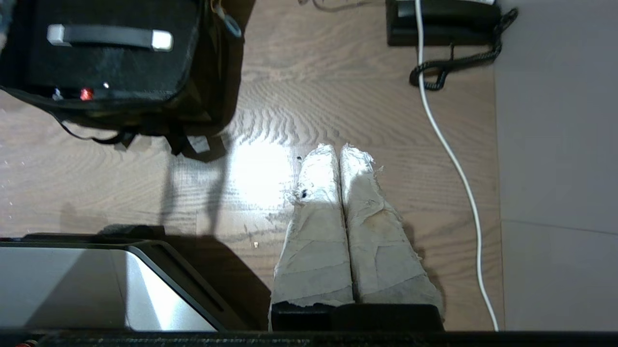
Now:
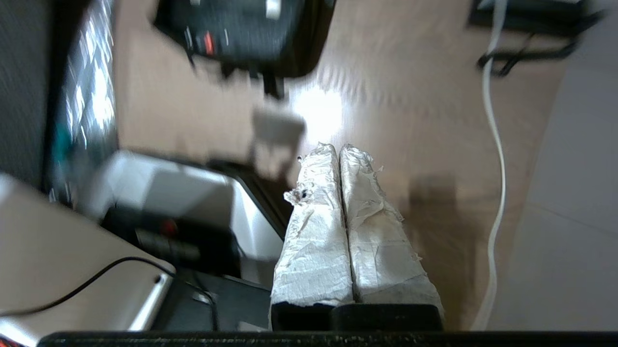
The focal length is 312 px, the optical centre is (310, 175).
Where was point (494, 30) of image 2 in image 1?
[417, 44]
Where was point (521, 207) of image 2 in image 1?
[498, 226]
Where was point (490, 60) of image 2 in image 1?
[421, 74]
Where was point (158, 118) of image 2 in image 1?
[38, 209]
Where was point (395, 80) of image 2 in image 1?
[327, 113]
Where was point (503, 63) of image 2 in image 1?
[435, 76]
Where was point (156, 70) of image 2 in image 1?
[30, 149]
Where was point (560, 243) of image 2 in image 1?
[561, 259]
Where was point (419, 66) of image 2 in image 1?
[349, 93]
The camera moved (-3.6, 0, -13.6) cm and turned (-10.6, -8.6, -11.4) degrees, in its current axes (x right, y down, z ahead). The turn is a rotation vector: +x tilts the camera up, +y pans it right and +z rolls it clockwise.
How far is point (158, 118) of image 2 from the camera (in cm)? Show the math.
In image 1: (38, 209)
Lens distortion: small
Corrected for the turn = (38, 209) rotated by (10.6, 8.6, 11.4) degrees = (113, 106)
Disparity in x = 113 - 158 = -45 px
Pixels from centre = 113 - 310 = -197 px
Depth = (focal length × move right - pixels from centre × move ahead) / disparity = (312 × (-3.6) - (-197) × (-13.6)) / (-45) = (-1123.2 - 2679.2) / (-45) = -3802.4 / (-45) = 84.5 cm
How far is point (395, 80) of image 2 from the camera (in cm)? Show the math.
In image 1: (327, 113)
Lens distortion: small
Corrected for the turn = (327, 113) rotated by (10.6, 8.6, 11.4) degrees = (396, 58)
Disparity in y = 58 - 80 = -22 px
Pixels from centre = 58 - 175 = -117 px
Depth = (focal length × move down - pixels from centre × move ahead) / disparity = (312 × 0 - (-117) × (-13.6)) / (-22) = (0 - 1591.2) / (-22) = -1591.2 / (-22) = 72.3 cm
